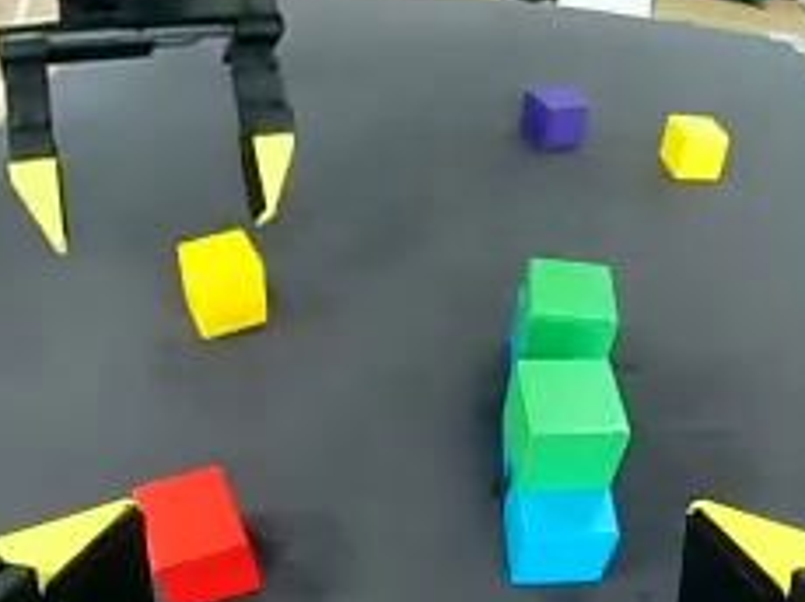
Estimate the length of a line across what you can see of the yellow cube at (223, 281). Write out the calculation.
Physical size ~ 4.1 cm
Opposite edges: (212, 235), (236, 330)
Apparent size = sqrt((236 - 212)**2 + (330 - 235)**2) = 98 px
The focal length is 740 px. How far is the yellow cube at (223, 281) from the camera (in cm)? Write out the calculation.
Depth = focal length * physical size / apparent size = 740 * 4.1 / 98 = 31.0 cm
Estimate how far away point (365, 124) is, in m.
0.464
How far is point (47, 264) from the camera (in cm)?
33.1
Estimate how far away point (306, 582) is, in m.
0.215
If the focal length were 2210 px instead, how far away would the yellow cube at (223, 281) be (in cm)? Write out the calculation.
Depth = focal length * physical size / apparent size = 2210 * 4.1 / 98 = 92.5 cm
